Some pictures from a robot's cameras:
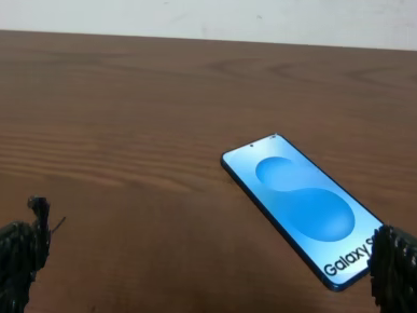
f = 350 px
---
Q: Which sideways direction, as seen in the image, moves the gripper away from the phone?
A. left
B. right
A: A
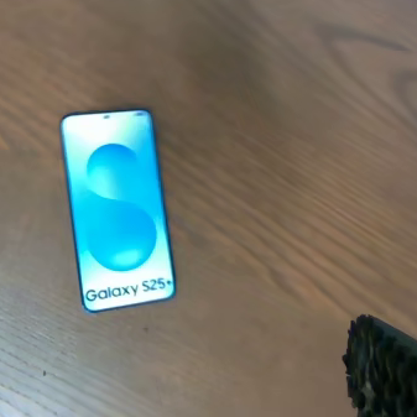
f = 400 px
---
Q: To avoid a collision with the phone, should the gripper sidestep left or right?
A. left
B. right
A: B
